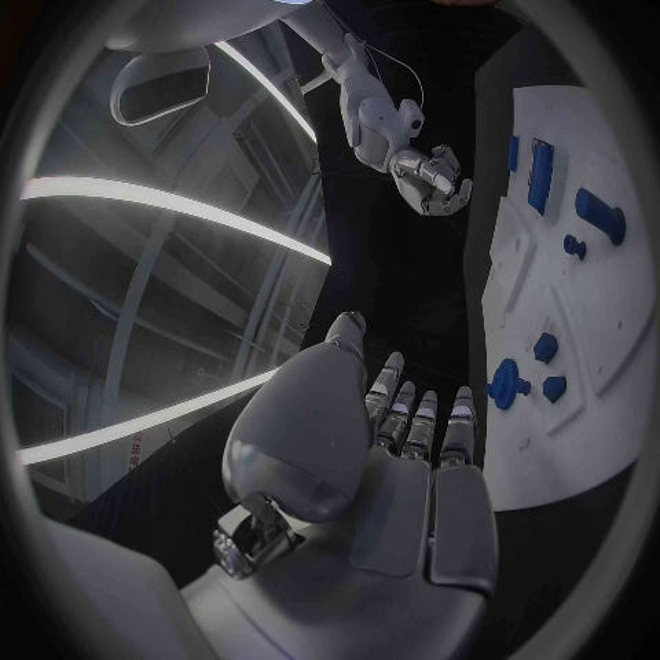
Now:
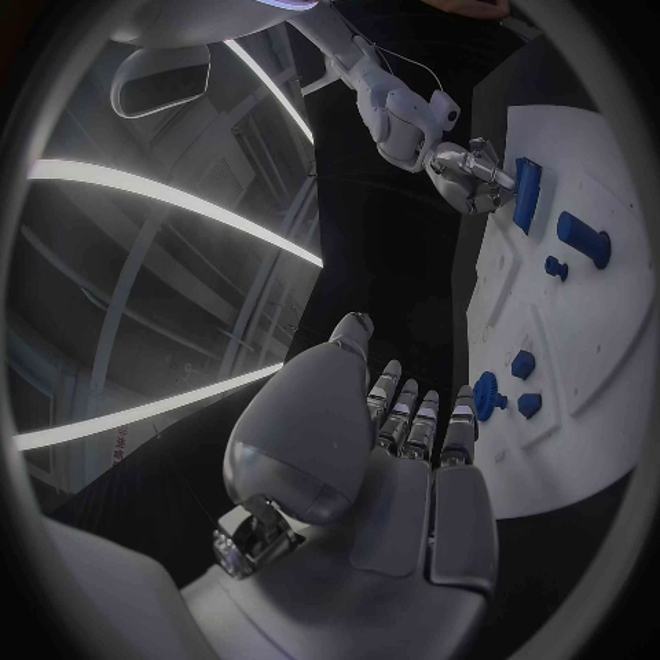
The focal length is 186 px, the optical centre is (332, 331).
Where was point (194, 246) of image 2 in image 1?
[202, 252]
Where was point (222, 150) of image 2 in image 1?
[224, 155]
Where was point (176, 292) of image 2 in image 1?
[186, 298]
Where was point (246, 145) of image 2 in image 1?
[249, 148]
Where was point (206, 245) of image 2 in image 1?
[214, 250]
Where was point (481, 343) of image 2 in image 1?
[499, 329]
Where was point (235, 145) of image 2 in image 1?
[238, 149]
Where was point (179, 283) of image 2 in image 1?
[188, 290]
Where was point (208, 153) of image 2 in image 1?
[211, 159]
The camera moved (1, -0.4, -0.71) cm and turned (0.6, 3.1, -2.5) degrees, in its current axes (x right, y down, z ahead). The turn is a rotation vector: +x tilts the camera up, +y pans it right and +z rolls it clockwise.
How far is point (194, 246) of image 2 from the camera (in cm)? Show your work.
In image 1: (202, 252)
Lens distortion: too large to triangulate
Estimated depth ≈ 195.5 cm
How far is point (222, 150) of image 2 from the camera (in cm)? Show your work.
In image 1: (224, 155)
Lens distortion: too large to triangulate
Estimated depth ≈ 195.5 cm
